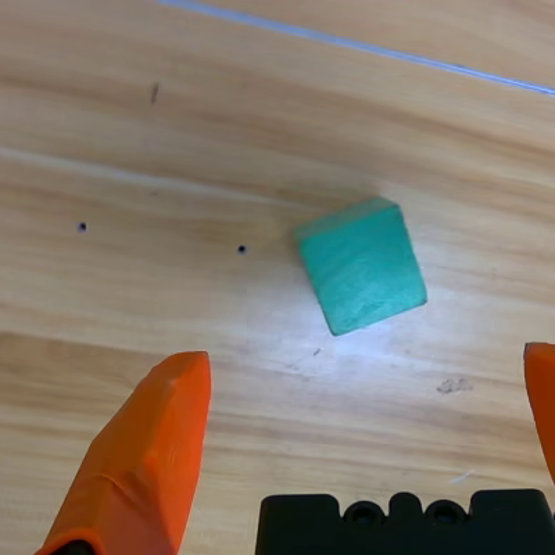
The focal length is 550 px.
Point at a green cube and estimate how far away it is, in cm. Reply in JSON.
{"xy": [355, 250], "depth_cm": 20.3}
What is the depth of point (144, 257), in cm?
23.6
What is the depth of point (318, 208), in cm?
23.7
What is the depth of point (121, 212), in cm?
22.9
